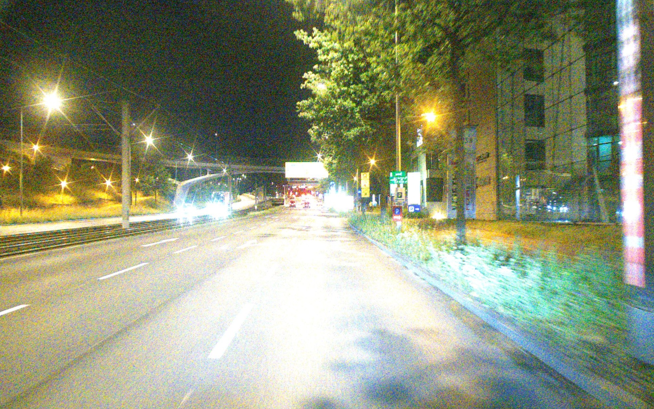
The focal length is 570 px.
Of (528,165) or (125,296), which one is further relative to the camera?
(528,165)

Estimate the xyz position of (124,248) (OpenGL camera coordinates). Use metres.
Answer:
(-6.75, -1.39, -19.13)

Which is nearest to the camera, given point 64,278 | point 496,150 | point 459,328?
point 459,328

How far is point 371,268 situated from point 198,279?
15.0ft

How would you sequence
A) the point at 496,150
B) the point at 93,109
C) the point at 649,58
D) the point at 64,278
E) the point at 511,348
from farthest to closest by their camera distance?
the point at 496,150, the point at 93,109, the point at 64,278, the point at 511,348, the point at 649,58

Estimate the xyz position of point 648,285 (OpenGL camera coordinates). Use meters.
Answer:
(2.92, -0.70, -5.22)

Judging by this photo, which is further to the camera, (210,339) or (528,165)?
(528,165)

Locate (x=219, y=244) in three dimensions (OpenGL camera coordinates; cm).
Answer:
(-404, -143, -2165)

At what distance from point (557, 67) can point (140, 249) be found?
13.4 metres

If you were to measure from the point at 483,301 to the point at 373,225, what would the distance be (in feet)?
74.0

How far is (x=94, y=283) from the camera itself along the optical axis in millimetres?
10837

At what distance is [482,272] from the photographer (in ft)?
29.9

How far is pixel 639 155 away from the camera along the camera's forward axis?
5.35 meters

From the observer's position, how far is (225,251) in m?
18.3

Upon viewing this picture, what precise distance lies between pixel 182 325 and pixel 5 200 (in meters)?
65.7

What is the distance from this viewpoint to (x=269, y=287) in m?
10.7

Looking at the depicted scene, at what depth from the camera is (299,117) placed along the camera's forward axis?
30.8 meters

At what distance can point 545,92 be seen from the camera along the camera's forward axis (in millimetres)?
45145

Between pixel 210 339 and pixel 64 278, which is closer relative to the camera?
pixel 210 339

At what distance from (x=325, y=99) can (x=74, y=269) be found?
17.8m

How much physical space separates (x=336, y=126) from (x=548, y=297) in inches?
908

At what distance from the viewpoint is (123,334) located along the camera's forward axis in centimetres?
667

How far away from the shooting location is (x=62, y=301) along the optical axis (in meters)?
8.92
